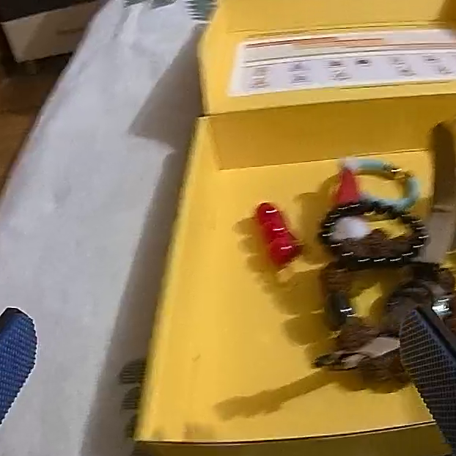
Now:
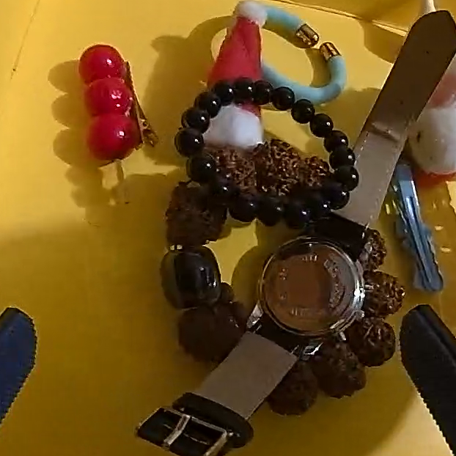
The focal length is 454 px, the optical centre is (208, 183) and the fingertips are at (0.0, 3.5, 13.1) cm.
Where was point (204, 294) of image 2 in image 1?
[348, 322]
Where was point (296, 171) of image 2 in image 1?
[391, 243]
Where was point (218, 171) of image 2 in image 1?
[342, 252]
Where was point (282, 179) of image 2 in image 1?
[382, 249]
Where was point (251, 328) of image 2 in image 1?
[380, 337]
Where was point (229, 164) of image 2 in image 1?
[348, 248]
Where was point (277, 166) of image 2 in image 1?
[379, 243]
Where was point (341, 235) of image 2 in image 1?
[427, 275]
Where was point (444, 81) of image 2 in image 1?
out of view
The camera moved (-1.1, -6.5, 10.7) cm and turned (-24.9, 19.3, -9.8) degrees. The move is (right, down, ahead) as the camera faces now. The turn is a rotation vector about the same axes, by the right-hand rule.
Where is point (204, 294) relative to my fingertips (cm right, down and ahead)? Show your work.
Match in image 1: (348, 322)
Lens distortion: noticeable, but triangulation still works here
With the camera's turn undone = (348, 322) rotated by (24.9, -19.3, 9.8) degrees = (180, 125)
Disparity in y = 125 - 294 = -169 px
Pixels from centre = 125 - 183 = -58 px
Depth = (focal length × move down - pixels from centre × move ahead) / disparity = (454 × (-6.5) - (-58) × 10.7) / (-169) = (-2951 - (-620.6)) / (-169) = -2330.4 / (-169) = 13.8 cm
Right of the camera = (x - centre x) × depth / focal length = (204 - 208) × 13.8 / 454 = -0.1 cm
Down from the camera = (y - centre y) × depth / focal length = (294 - 183) × 13.8 / 454 = 3.4 cm
From the fingertips = (right, down, depth) - fingertips = (-0.1, 3.4, 13.8) - (0.0, 3.5, 13.1) = (-0.1, -0.1, 0.7) cm
If I closed now, would that point be between the fingertips? maybe
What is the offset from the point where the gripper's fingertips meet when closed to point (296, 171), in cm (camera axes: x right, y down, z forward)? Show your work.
Match in image 1: (391, 243)
Lens distortion: too large to triangulate
Estimated depth ≈ 15.8 cm
Right of the camera = (x - centre x) × depth / focal length = (296 - 208) × 15.8 / 454 = 3.1 cm
Down from the camera = (y - centre y) × depth / focal length = (171 - 183) × 15.8 / 454 = -0.4 cm
From the fingertips = (right, down, depth) - fingertips = (3.1, -0.4, 15.8) - (0.0, 3.5, 13.1) = (3.1, -3.9, 2.7) cm
If I closed now, would that point be between the fingertips? no
